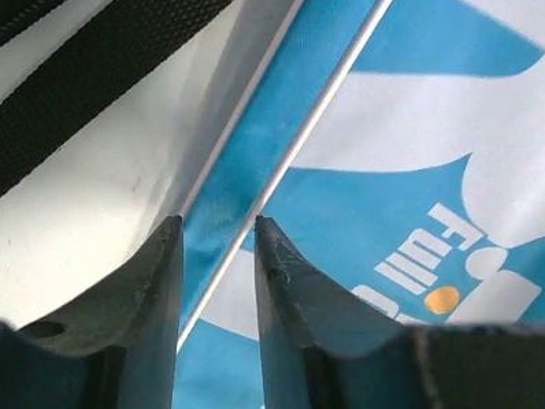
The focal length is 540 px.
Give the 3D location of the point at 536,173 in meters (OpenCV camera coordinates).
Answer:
(0.075, -0.009, 0.160)

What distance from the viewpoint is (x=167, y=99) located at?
14.0 cm

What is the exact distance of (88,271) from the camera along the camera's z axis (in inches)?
6.32

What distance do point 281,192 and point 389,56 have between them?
0.046m

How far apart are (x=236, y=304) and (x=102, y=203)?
0.172 feet

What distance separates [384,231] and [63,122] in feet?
0.314

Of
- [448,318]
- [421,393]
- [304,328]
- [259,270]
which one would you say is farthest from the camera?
[448,318]

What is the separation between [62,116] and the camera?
0.418ft

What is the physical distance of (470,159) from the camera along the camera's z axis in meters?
0.155

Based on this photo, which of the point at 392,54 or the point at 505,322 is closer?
the point at 392,54

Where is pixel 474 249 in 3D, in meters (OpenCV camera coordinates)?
(0.061, 0.013, 0.170)

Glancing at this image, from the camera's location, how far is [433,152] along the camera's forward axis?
152mm

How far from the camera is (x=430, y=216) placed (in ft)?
0.533

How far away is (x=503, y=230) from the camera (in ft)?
0.550

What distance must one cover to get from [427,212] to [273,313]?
0.079 metres

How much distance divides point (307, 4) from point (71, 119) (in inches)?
2.54

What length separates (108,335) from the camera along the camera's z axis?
0.235ft

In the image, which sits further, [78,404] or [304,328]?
[304,328]

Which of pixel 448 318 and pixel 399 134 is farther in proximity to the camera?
pixel 448 318

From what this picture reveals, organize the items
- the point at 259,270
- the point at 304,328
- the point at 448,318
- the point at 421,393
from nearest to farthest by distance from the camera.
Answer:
the point at 421,393 < the point at 304,328 < the point at 259,270 < the point at 448,318

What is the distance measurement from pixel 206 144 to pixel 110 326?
82mm

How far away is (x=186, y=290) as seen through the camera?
16.1 cm

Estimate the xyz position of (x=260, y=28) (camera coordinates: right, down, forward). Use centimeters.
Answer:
(-0.3, -4.6, 13.8)
